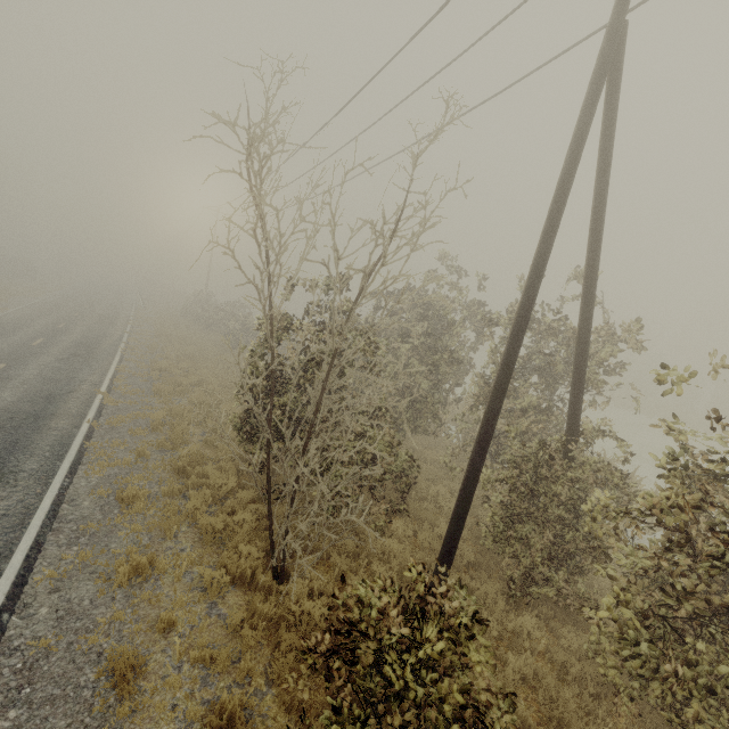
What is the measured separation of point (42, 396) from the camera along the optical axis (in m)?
12.8

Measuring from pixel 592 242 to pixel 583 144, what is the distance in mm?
1620

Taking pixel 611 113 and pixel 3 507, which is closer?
pixel 611 113

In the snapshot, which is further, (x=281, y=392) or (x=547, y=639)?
(x=281, y=392)

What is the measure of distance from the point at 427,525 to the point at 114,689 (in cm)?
676

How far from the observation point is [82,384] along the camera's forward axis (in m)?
14.7

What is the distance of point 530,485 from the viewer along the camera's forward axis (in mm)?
7398

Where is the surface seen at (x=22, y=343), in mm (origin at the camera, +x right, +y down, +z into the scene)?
(-17329, -1067, 18453)

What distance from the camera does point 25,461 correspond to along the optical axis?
897 cm

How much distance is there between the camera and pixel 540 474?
749 centimetres

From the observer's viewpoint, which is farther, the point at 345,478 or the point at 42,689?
the point at 345,478

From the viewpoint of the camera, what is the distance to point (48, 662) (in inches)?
197

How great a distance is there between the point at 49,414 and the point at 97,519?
6067 millimetres

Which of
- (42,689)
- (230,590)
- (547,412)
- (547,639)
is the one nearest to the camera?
(42,689)

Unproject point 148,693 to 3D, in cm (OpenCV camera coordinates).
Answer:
(-288, 438, 486)

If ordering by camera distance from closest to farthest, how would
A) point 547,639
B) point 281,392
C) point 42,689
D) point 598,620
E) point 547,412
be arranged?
1. point 42,689
2. point 598,620
3. point 547,639
4. point 281,392
5. point 547,412

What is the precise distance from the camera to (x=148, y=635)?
5.61 meters

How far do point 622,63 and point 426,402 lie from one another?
30.9ft

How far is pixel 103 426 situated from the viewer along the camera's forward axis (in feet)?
39.1

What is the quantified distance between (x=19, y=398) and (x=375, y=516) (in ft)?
41.1

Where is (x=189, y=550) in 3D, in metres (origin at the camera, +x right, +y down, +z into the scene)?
(-3.57, 3.80, 7.45)

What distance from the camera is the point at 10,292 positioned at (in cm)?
3359
